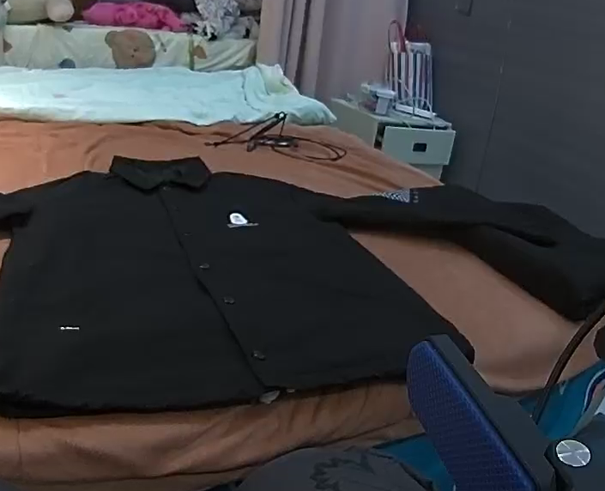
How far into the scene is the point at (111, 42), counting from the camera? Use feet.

About 6.0 ft.

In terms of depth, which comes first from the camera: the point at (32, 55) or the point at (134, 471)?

The point at (134, 471).

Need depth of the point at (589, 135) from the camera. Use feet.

About 5.4 ft.

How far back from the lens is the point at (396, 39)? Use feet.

About 7.2 ft.

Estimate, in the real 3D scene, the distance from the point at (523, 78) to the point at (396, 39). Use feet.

About 2.0 ft.

